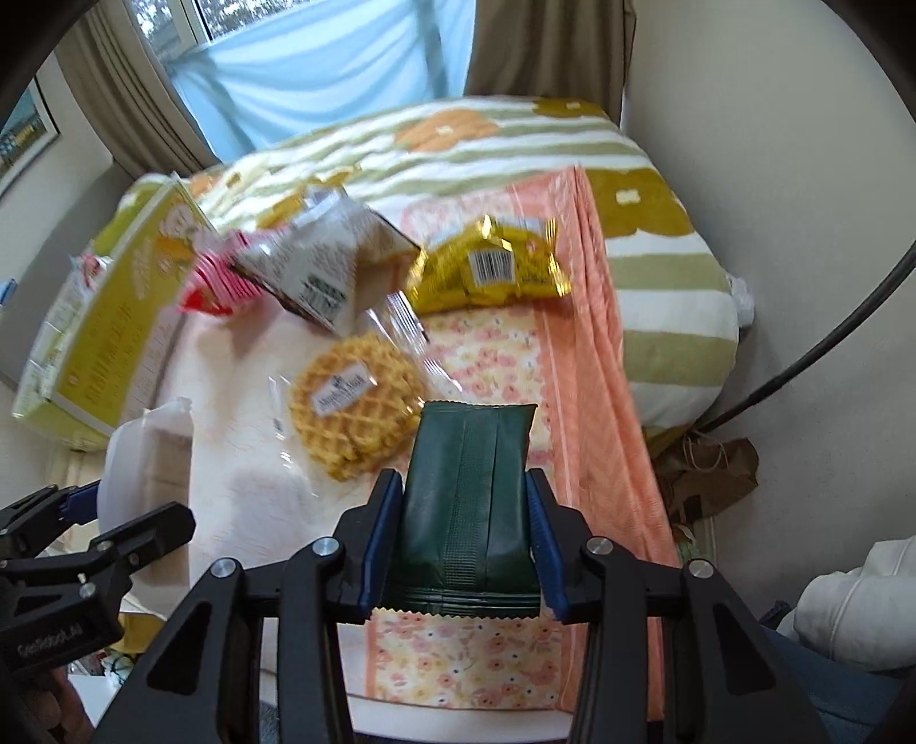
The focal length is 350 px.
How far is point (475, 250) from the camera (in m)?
0.23
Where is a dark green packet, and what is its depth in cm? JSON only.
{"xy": [470, 504], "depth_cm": 10.6}
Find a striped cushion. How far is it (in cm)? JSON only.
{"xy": [658, 264], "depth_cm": 43.8}
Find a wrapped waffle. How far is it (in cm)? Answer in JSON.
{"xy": [355, 412], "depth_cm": 19.5}
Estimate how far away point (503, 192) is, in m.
0.32
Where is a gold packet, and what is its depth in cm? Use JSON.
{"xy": [487, 268], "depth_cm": 22.9}
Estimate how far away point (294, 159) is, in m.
0.83
